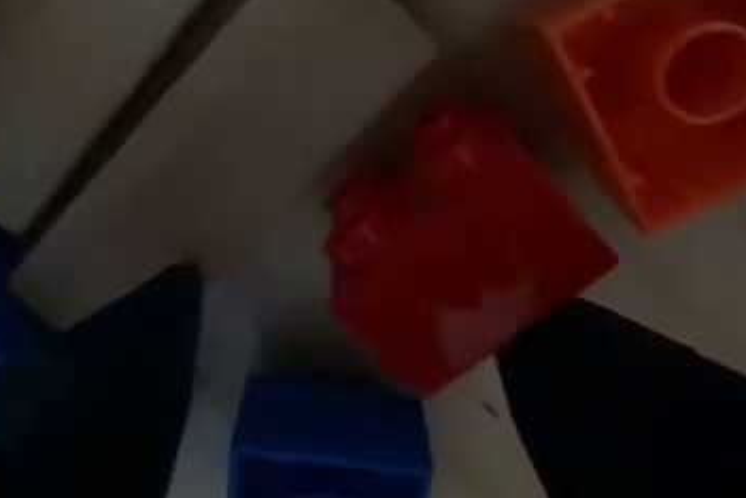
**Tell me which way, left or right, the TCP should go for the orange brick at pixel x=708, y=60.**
Right.

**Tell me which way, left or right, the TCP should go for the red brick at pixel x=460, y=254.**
Right.

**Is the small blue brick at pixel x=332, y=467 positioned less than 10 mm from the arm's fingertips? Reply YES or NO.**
NO.

